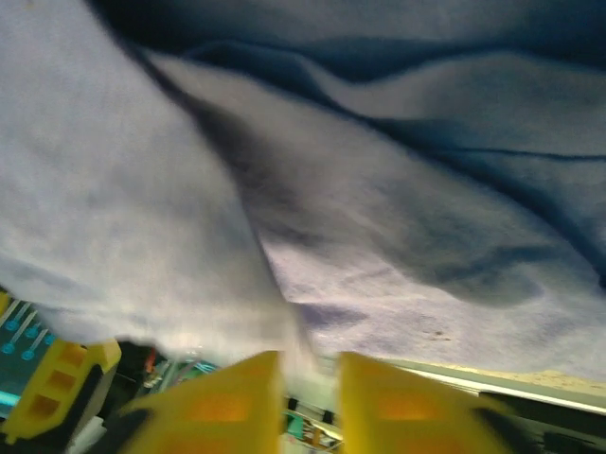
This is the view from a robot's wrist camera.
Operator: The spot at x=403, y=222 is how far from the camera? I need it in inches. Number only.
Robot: 3.2
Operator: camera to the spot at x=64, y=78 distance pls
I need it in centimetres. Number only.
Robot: 6.6
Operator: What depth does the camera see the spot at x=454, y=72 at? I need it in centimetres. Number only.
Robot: 5.1
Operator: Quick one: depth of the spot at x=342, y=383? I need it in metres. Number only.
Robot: 0.076
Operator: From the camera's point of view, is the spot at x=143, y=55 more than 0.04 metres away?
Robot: yep
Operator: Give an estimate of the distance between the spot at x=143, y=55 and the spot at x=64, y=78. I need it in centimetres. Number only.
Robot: 1.6
